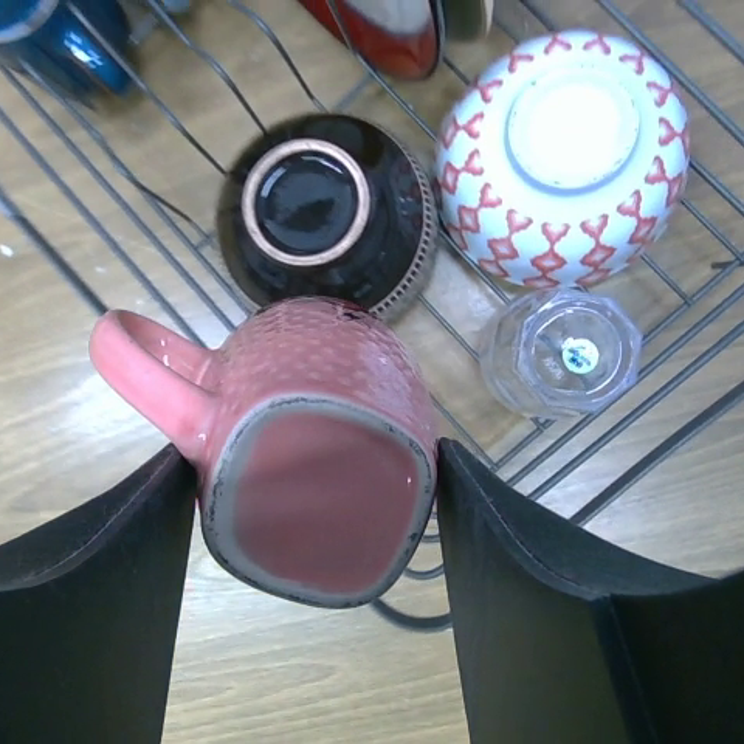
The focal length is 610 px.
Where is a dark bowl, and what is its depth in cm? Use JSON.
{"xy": [326, 205], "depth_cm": 25.3}
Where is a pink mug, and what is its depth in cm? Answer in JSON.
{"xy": [301, 422], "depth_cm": 11.6}
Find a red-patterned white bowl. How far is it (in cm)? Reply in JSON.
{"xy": [563, 148], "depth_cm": 23.9}
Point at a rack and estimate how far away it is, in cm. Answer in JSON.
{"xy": [695, 287], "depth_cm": 30.6}
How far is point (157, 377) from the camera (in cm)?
13.4
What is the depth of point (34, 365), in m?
0.375
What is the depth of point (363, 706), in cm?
34.9
